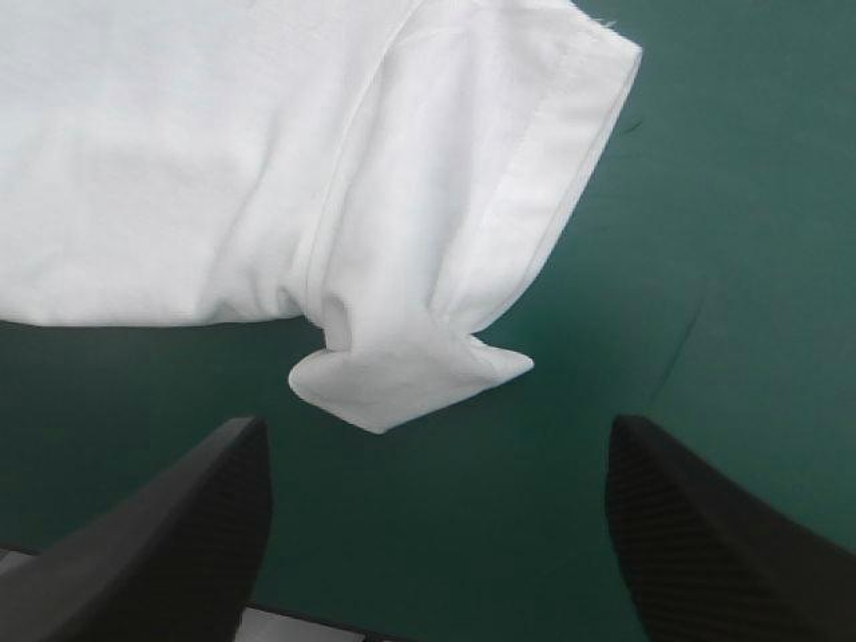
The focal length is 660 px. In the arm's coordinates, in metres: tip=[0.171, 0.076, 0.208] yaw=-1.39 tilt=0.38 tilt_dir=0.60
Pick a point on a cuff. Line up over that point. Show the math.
Cuff: at (403, 380)
Where the gripper would land: (478, 381)
Error right in the picture ≈ -0.024 m
Error up in the picture ≈ 0.000 m
Picture right, in the arm's axes = (cos(yaw), sin(yaw)) = (cos(-1.39), sin(-1.39)) = (0.180, -0.984)
Picture up, in the arm's axes = (-sin(yaw), cos(yaw)) = (0.984, 0.180)
Move = error right × picture right + error up × picture up = -0.024 × (0.180, -0.984) + 0.000 × (0.984, 0.180) = (-0.004, 0.024) m
Goal = tip + move = (0.171, 0.076) + (-0.004, 0.024) = (0.167, 0.100) m
Length of the move = √((-0.004)² + 0.024²) = 0.024 m
Lined up to begin with (within 0.02 m)? 0.024 ≥ 0.02, so no
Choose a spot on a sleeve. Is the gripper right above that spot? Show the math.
Sleeve: at (535, 162)
Where the gripper would land: (478, 381)
Error right in the picture ≈ 0.017 m
Error up in the picture ≈ 0.078 m
Picture right, in the arm's axes = (cos(yaw), sin(yaw)) = (cos(-1.39), sin(-1.39)) = (0.180, -0.984)
Picture up, in the arm's axes = (-sin(yaw), cos(yaw)) = (0.984, 0.180)
Move = error right × picture right + error up × picture up = 0.017 × (0.180, -0.984) + 0.078 × (0.984, 0.180) = (0.080, -0.003) m
Goal = tip + move = (0.171, 0.076) + (0.080, -0.003) = (0.251, 0.073) m
Length of the move = √(0.080² + (-0.003)²) = 0.080 m
Lined up (within 0.02 m)? 0.080 ≥ 0.02, so no
